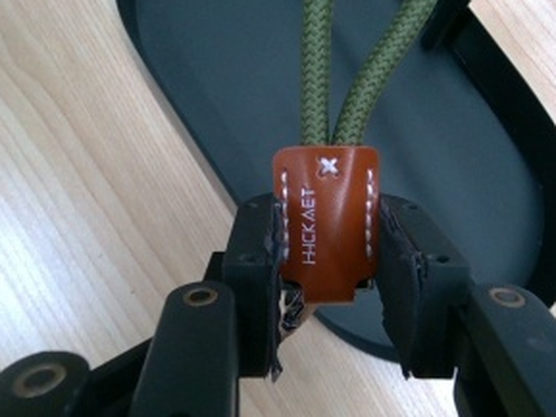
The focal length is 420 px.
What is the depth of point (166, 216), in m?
0.229
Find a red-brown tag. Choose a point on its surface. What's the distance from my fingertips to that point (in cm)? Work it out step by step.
Where the fingertips would meet: pixel (324, 229), depth ≈ 11.2 cm
Red-brown tag: pixel (324, 175), depth ≈ 9.5 cm
Ahead = object depth - fingertip depth = 9.5 - 11.2 = -1.7 cm
Right of the fingertips ≈ -0.2 cm
Down from the fingertips ≈ -1.3 cm
Distance = √(ahead² + right² + down²) = √((-1.7)² + (-0.2)² + (-1.3)²) = 2.1 cm
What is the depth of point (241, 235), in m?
0.083
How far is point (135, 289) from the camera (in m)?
0.224
